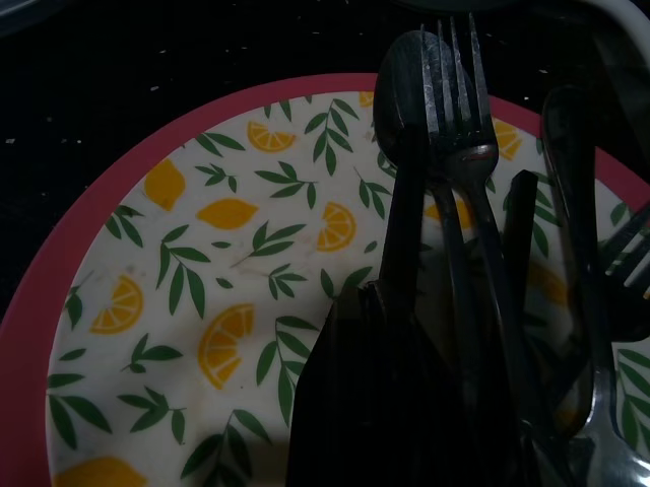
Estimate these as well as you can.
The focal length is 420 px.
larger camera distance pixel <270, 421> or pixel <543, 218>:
pixel <543, 218>
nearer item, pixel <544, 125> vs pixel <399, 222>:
pixel <399, 222>
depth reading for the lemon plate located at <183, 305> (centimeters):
12.8
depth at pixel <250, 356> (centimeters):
12.1
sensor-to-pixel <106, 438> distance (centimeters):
10.6
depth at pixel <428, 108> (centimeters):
16.0
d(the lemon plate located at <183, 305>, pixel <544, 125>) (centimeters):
14.9
